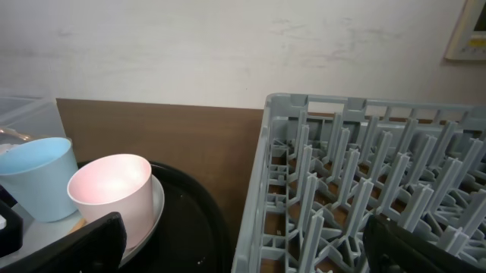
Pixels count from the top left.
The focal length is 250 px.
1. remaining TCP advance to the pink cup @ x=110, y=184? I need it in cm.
About 15.5 cm along the axis.
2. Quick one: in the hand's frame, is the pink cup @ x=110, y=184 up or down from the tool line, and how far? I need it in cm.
Go 9.3 cm down.
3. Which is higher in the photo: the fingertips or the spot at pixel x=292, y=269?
The fingertips are higher in the photo.
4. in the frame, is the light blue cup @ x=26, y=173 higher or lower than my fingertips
In the frame, the light blue cup @ x=26, y=173 appears higher than the fingertips.
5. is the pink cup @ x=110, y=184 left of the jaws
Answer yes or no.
Yes.
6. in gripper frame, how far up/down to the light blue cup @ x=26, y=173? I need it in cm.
You'd move 6.6 cm down.
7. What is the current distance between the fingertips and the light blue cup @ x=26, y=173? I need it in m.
0.267 m away.
